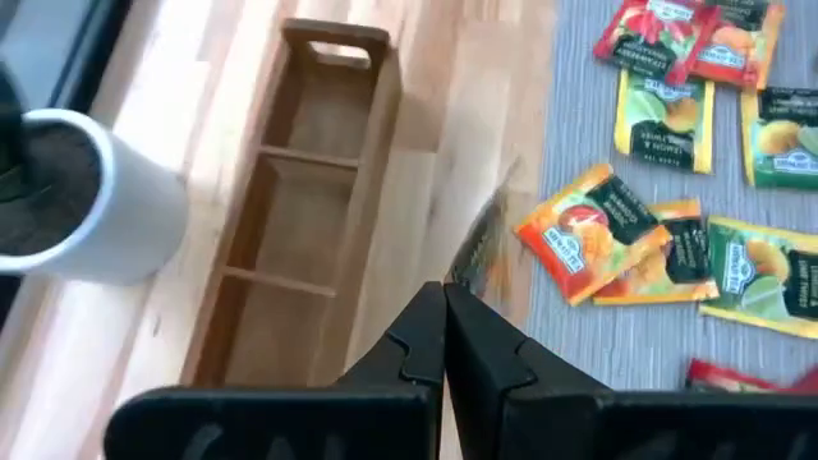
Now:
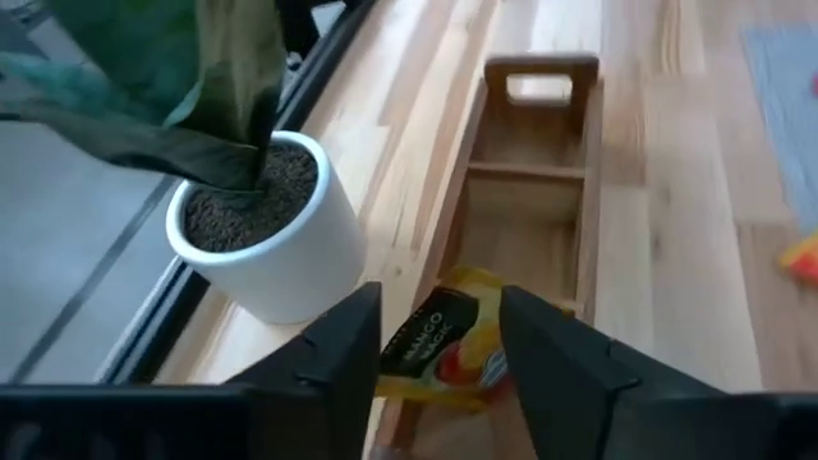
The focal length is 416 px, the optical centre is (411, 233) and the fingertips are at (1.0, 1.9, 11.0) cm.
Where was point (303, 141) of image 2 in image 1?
[81, 122]
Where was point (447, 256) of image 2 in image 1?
[243, 233]
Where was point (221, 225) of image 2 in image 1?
[9, 226]
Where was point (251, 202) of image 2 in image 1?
[35, 201]
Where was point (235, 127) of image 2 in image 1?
out of view
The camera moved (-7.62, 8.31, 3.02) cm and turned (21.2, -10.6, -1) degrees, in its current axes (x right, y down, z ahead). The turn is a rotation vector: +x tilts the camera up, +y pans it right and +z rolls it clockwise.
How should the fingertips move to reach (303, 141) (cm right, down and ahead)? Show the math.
In image 1: (81, 122)
Lens distortion: small
With the camera's turn undone = (81, 122) rotated by (-21.2, 10.6, 1) degrees = (199, 278)
Disparity in y = 278 − 141 = 137 px
Pixels from centre = 278 − 233 = 45 px
Depth = (focal length × move down − pixels from centre × move ahead) ÷ disparity = (416 × 8.31 − 45 × 3.02) ÷ 137 = (3456.96 − 135.9) ÷ 137 = 3321.06 ÷ 137 = 24.2 cm
Right of the camera = (x − centre x) × depth ÷ focal length = (303 − 411) × 24.2 ÷ 416 = -6.3 cm
Down from the camera = (y − centre y) × depth ÷ focal length = (141 − 233) × 24.2 ÷ 416 = -5.4 cm
Offset = (right, down, depth) − fingertips = (-6.3, -5.4, 24.2) − (1.0, 1.9, 11.0) = (-7.3, -7.3, 13.2) cm
Is that point where the fingertips would close? no
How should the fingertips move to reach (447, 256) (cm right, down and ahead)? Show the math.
In image 1: (243, 233)
Lens distortion: small
With the camera's turn undone = (243, 233) rotated by (-21.2, 10.6, 1) degrees = (318, 388)
Disparity in y = 388 − 256 = 132 px
Pixels from centre = 388 − 233 = 155 px
Depth = (focal length × move down − pixels from centre × move ahead) ÷ disparity = (416 × 8.31 − 155 × 3.02) ÷ 132 = (3456.96 − 468.1) ÷ 132 = 2988.86 ÷ 132 = 22.6 cm
Right of the camera = (x − centre x) × depth ÷ focal length = (447 − 411) × 22.6 ÷ 416 = 2.0 cm
Down from the camera = (y − centre y) × depth ÷ focal length = (256 − 233) × 22.6 ÷ 416 = 1.2 cm
Offset = (right, down, depth) − fingertips = (2.0, 1.2, 22.6) − (1.0, 1.9, 11.0) = (1.0, -0.7, 11.6) cm
Is that point where the fingertips would close? no
